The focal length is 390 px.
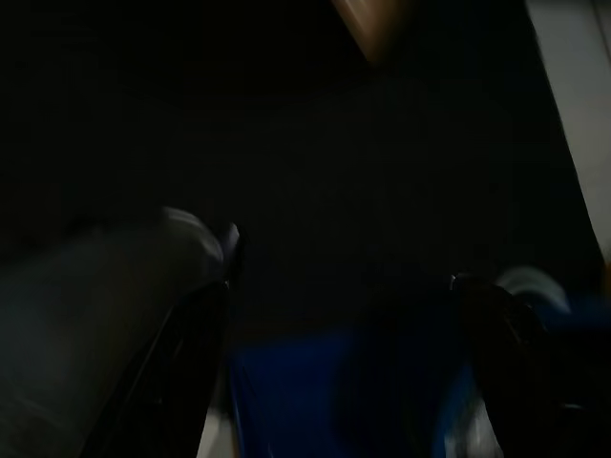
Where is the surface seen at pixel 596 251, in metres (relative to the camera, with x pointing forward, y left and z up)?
(0.673, -0.516, -0.047)

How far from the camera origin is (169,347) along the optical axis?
7.7cm

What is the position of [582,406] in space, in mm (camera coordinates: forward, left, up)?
(65, -47, -31)

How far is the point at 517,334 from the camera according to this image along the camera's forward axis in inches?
3.14

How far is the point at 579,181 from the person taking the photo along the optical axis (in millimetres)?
673

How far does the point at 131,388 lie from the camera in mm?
68

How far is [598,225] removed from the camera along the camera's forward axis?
2.206ft

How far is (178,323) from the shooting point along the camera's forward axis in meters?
0.09

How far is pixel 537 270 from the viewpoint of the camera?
0.67 metres

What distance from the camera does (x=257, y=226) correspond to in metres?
0.63

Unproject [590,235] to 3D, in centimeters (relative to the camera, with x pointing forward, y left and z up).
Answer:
(67.3, -50.6, -1.9)

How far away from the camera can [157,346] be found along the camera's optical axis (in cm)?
7.6
